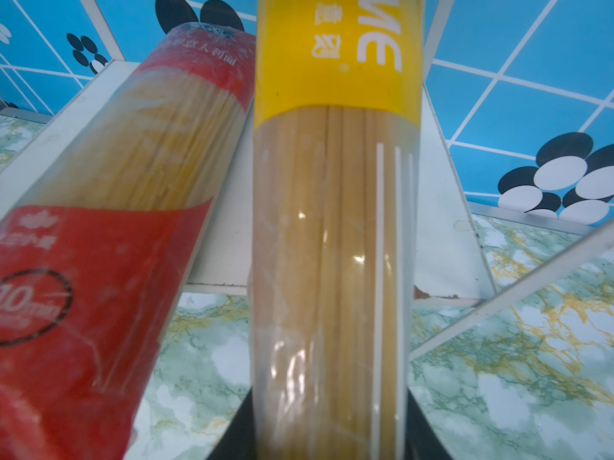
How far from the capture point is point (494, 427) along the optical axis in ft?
0.746

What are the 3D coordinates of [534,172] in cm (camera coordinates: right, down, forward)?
(31.3, -7.5, 33.2)

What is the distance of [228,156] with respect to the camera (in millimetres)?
163

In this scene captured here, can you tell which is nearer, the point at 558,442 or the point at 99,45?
the point at 558,442

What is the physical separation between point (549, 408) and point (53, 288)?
37.0 centimetres

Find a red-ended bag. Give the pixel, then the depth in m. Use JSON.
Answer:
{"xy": [65, 255], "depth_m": 0.090}

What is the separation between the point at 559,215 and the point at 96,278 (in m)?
0.535

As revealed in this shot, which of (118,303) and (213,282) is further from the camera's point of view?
(213,282)

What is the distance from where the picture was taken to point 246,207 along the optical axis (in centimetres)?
15.6

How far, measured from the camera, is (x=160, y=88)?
153mm

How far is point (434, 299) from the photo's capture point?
12.8 centimetres

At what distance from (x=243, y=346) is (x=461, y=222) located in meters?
0.226

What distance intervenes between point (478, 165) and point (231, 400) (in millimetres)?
402

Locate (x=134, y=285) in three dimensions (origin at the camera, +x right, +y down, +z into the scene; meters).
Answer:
(-0.062, 0.019, 0.097)

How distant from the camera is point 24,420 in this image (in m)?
0.072

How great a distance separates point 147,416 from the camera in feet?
0.785

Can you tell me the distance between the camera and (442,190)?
0.163 metres

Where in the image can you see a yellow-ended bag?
[336,167]

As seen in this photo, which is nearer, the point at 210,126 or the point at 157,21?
the point at 210,126
